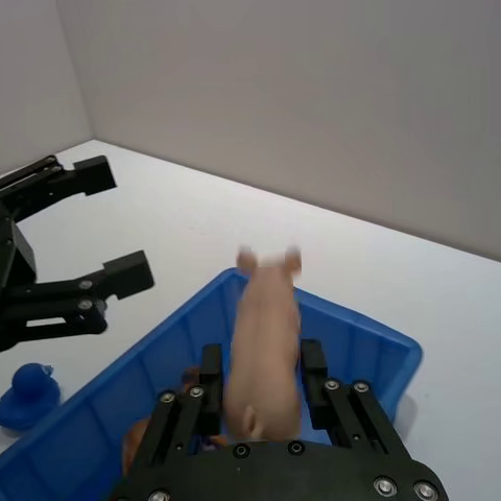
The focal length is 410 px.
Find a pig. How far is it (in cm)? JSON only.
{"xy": [262, 397], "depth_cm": 14.7}
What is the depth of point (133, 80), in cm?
70.8
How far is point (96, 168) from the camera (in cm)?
22.4
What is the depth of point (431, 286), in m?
0.438
